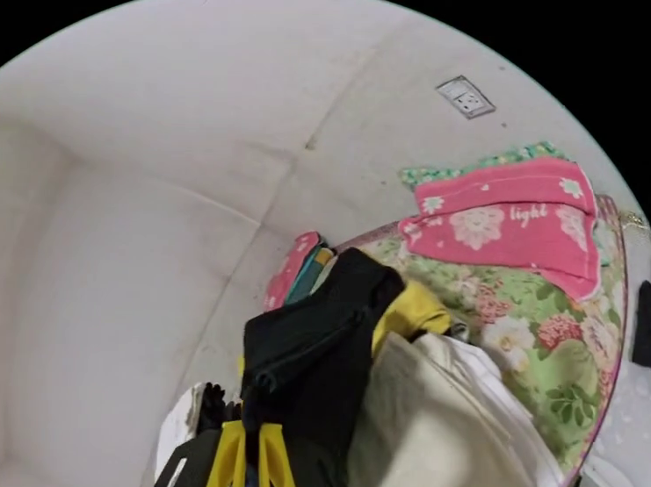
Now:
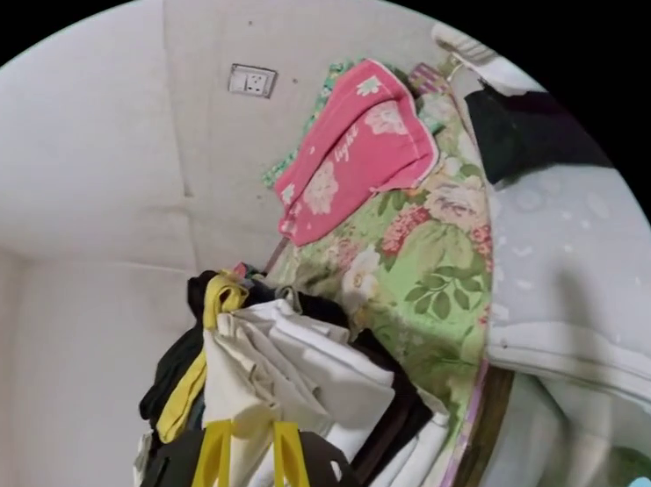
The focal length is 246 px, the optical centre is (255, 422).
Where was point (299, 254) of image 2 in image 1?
[408, 258]
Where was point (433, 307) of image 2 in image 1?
[562, 412]
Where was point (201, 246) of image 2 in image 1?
[282, 199]
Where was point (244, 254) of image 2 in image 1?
[323, 225]
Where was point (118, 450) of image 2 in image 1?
[123, 383]
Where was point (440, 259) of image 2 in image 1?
[578, 378]
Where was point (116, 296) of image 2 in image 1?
[166, 221]
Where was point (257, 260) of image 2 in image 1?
[334, 235]
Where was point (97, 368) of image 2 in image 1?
[123, 292]
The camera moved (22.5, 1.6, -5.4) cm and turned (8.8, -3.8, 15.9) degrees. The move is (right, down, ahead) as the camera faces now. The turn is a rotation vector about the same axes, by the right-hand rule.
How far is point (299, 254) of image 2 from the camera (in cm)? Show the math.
Same point in image 1: (408, 258)
Lens distortion: too large to triangulate
Depth by eye ≈ 67.0 cm
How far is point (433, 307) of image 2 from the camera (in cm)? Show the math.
Same point in image 1: (562, 412)
Lens distortion: too large to triangulate
Depth by eye ≈ 20.6 cm
